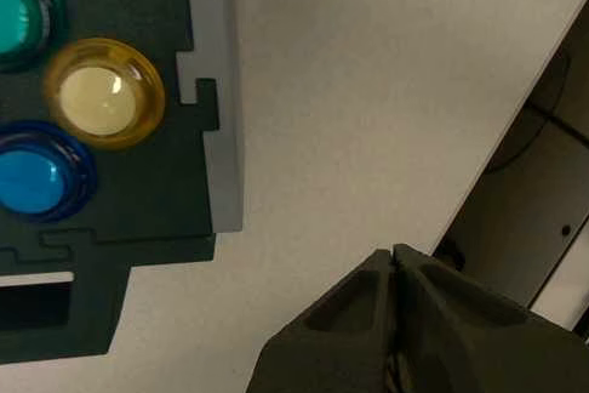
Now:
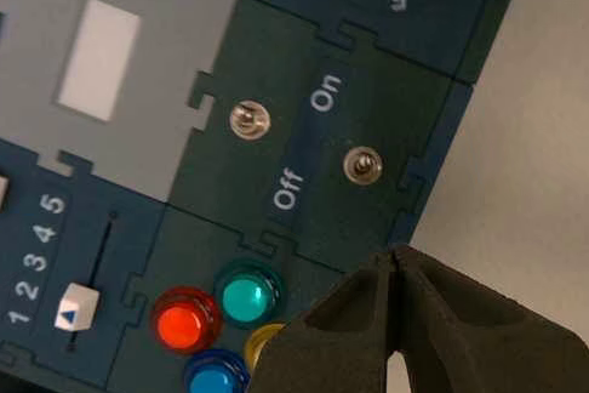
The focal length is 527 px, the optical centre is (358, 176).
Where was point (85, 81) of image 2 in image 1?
out of view
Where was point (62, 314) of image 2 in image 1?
out of view
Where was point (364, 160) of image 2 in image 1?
out of view
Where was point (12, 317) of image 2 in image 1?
out of view
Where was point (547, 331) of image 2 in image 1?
on the gripper
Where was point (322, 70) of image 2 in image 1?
out of view
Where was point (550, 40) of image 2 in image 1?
out of view
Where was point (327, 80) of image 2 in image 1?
out of view
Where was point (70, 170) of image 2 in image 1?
out of view
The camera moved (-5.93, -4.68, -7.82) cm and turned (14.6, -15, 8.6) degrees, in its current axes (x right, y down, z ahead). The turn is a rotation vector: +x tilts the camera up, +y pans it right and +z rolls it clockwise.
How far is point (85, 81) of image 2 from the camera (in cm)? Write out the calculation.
Match in image 1: out of view, so can't triangulate
Estimated depth ≈ 23.4 cm
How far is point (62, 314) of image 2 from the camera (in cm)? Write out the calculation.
Match in image 1: out of view, so can't triangulate
Estimated depth ≈ 23.4 cm
